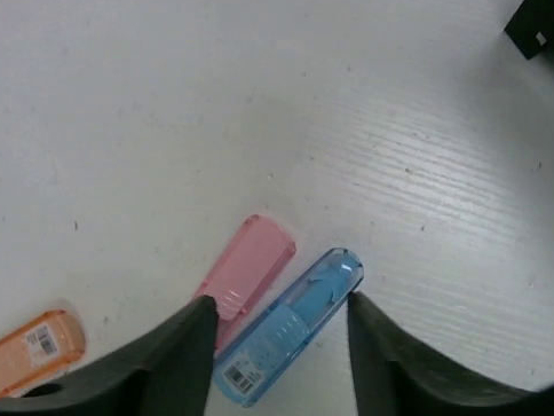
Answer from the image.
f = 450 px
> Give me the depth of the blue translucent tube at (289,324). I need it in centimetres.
19.6 cm.
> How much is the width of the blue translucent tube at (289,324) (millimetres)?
24 mm.
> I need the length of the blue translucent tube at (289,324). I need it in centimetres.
8.6 cm.
